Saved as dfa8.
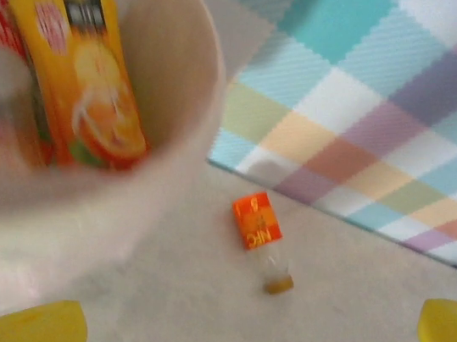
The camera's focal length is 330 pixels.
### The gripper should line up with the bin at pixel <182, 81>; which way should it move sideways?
Left.

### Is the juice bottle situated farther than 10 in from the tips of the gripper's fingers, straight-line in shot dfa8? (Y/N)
N.

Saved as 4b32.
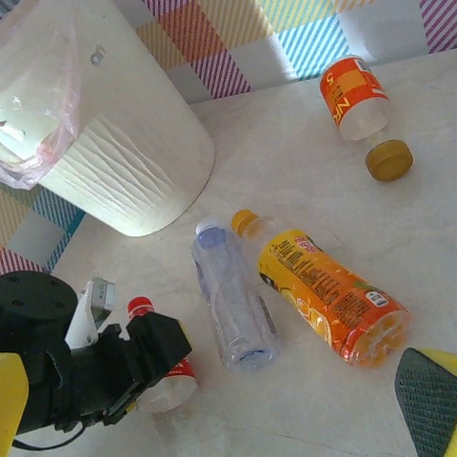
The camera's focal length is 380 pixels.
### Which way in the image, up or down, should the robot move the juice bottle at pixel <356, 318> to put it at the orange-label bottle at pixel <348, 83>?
Up.

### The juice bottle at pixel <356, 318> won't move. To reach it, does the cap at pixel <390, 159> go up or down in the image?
Down.

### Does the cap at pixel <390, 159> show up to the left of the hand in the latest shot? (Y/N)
N.

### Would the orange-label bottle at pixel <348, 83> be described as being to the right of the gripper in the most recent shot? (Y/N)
Y.

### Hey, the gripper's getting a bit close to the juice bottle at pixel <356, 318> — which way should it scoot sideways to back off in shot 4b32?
Left.

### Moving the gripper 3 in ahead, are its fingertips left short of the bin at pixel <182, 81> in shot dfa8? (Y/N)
Y.

